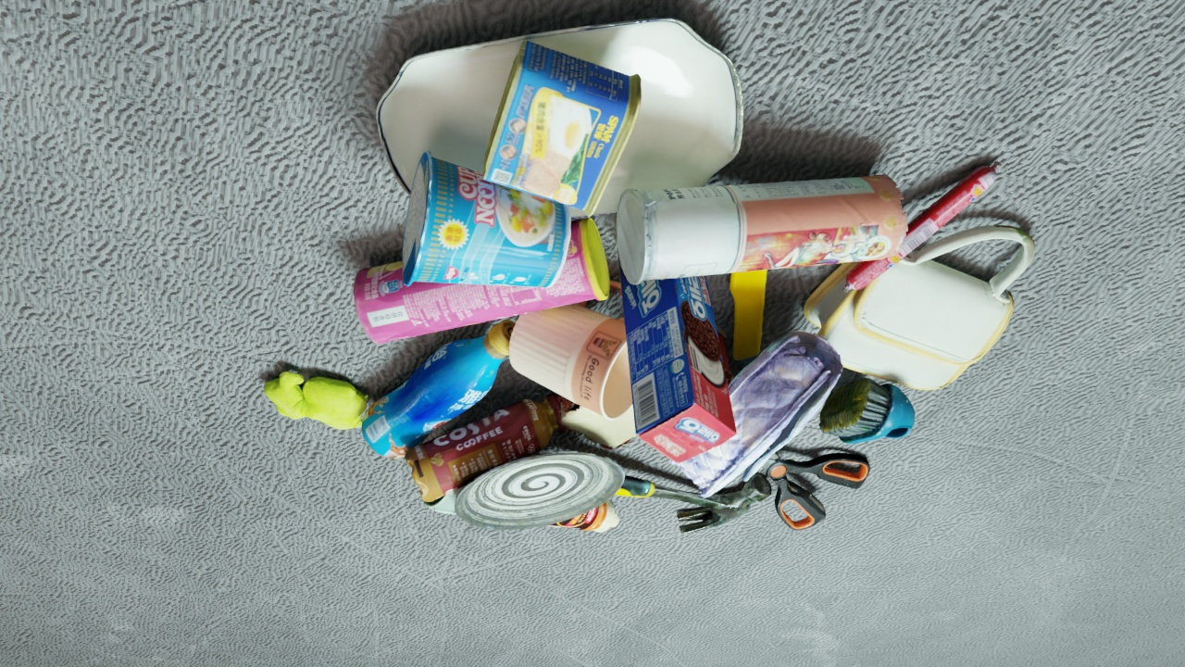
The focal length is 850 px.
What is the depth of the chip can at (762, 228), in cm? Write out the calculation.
Edge pixels: (617, 237), (906, 221)
Actual size across the line of sight ~ 22.4 cm
Size in pixels = sqrt((906 - 617)**2 + (237 - 221)**2) = 289 px
Depth = focal length * actual size / size in pixels = 850 * 22.4 / 289 = 65.9 cm
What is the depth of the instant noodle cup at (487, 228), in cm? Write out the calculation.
Edge pixels: (405, 221), (571, 219)
Actual size across the line of sight ~ 12.3 cm
Size in pixels = sqrt((571 - 405)**2 + (221 - 219)**2) = 166 px
Depth = focal length * actual size / size in pixels = 850 * 12.3 / 166 = 63.0 cm
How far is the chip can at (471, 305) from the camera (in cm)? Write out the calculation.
Edge pixels: (357, 313), (605, 257)
Actual size across the line of sight ~ 21.9 cm
Size in pixels = sqrt((605 - 357)**2 + (313 - 257)**2) = 254 px
Depth = focal length * actual size / size in pixels = 850 * 21.9 / 254 = 73.3 cm
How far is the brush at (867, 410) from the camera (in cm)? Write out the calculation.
Edge pixels: (820, 412), (915, 412)
Actual size across the line of sight ~ 9.4 cm
Size in pixels = 915 - 820 = 95 px
Depth = focal length * actual size / size in pixels = 850 * 9.4 / 95 = 84.1 cm
